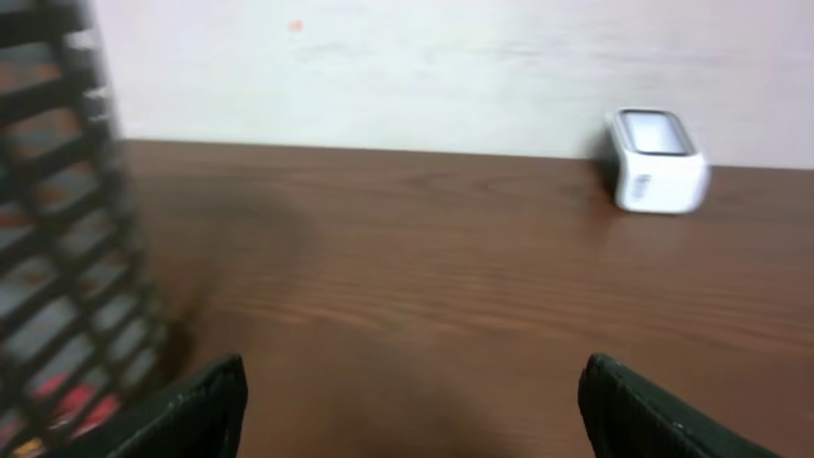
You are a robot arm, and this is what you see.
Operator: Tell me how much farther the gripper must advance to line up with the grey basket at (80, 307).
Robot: 8.1 cm.
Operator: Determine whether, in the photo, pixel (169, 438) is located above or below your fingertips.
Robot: Below.
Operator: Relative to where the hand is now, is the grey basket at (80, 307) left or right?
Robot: Left.
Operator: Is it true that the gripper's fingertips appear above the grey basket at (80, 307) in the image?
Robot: No.
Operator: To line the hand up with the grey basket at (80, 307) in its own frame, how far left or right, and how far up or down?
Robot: 15.0 cm to the left; 4.2 cm down.
